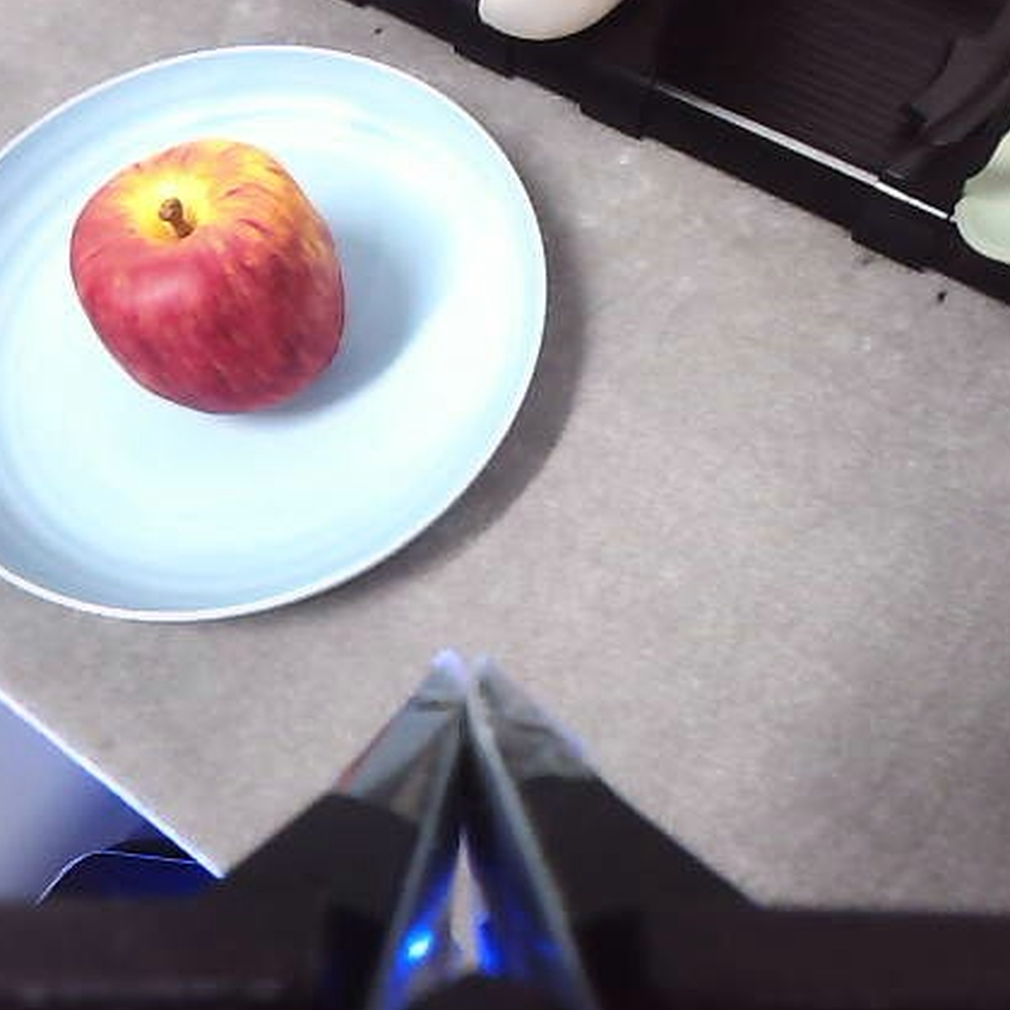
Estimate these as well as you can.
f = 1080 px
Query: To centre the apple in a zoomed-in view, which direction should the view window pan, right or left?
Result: Left.
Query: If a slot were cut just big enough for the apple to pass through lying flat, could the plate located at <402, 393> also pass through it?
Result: No.
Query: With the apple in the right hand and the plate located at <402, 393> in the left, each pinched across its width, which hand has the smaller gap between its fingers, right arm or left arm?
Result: Right arm.
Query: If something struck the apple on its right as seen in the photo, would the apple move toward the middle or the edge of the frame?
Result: The edge.
